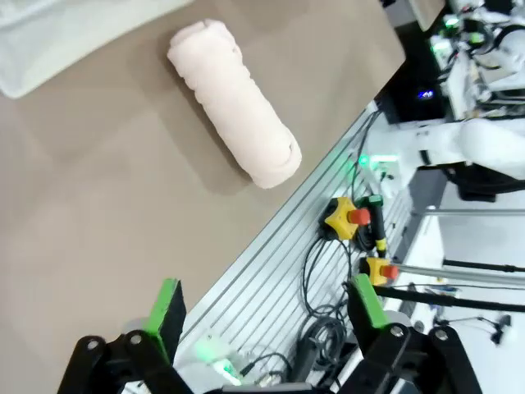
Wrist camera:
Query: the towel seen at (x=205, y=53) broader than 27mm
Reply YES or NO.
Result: YES
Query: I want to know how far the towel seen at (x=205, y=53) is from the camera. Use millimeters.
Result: 291mm
